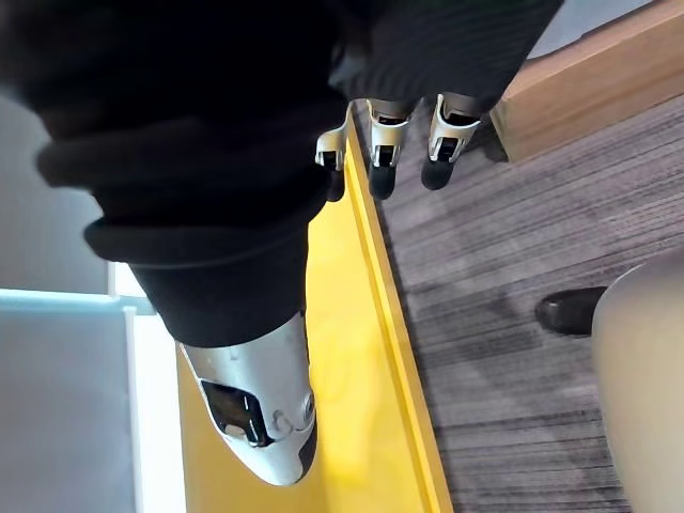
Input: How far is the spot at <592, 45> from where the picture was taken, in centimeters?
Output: 35.9
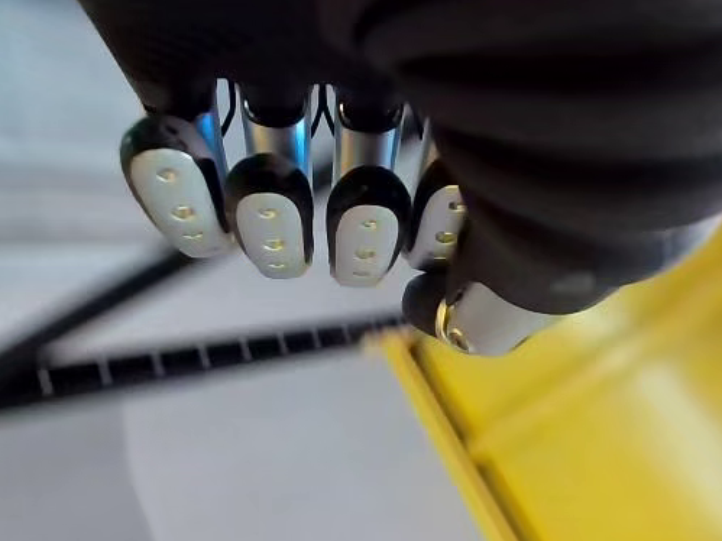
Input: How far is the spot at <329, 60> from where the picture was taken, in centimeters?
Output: 7.8
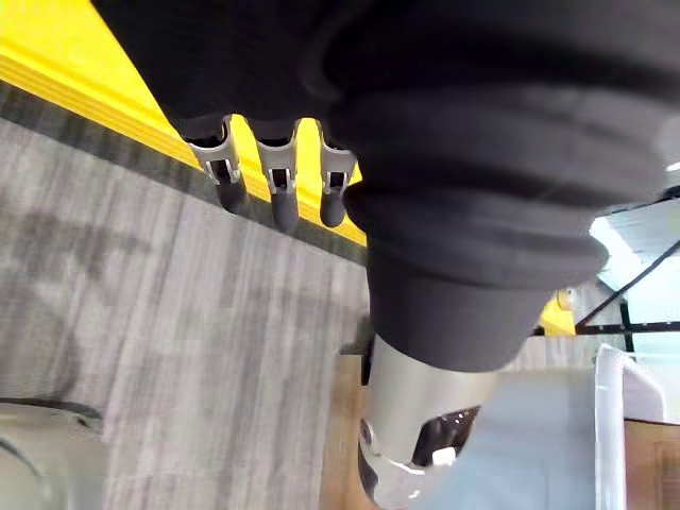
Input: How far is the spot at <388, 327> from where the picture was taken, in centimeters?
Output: 8.5
